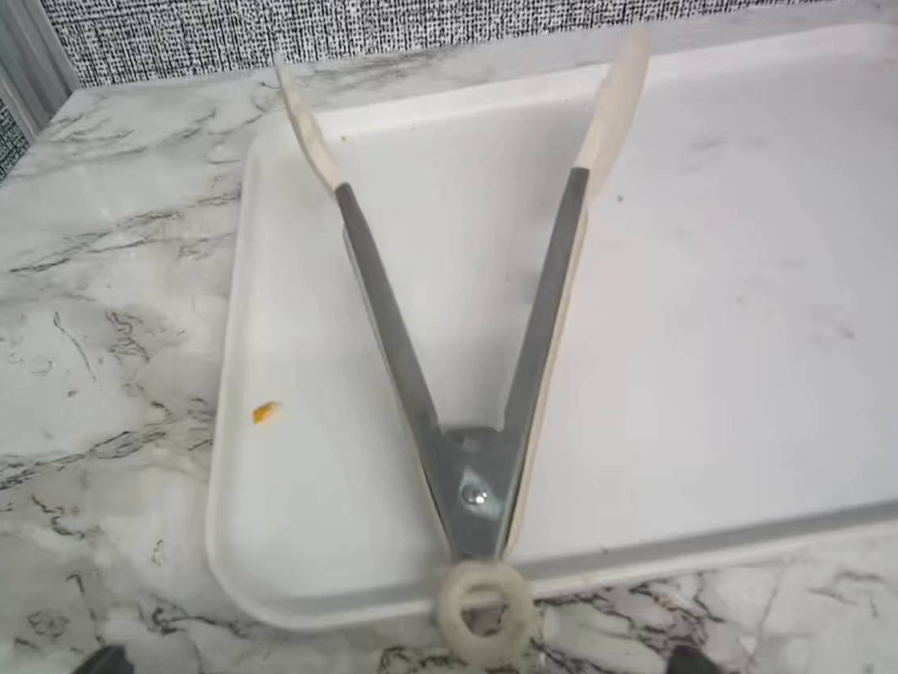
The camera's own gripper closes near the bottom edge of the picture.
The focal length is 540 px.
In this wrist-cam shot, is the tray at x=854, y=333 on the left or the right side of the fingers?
Right
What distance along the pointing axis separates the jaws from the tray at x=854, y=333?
11.1 centimetres
